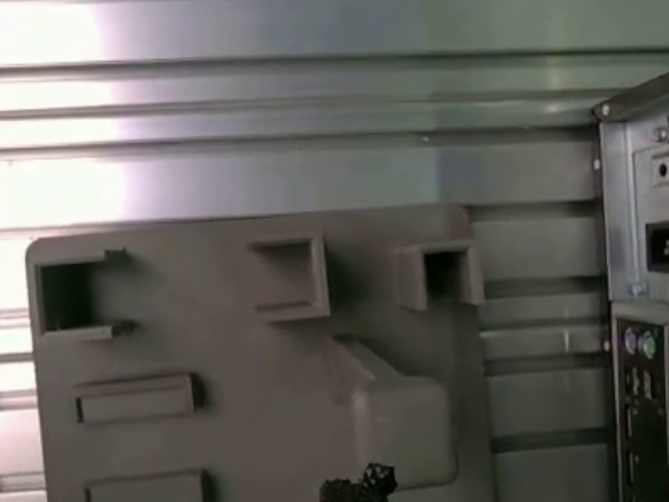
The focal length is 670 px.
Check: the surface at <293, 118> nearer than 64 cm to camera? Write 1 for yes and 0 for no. 1
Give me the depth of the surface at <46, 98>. The surface at <46, 98> sits about 32.1 cm away.
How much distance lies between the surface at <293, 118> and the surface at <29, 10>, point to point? About 14.0 cm apart.
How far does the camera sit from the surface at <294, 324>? Approximately 32.5 cm.
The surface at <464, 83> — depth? Roughly 34.4 cm.
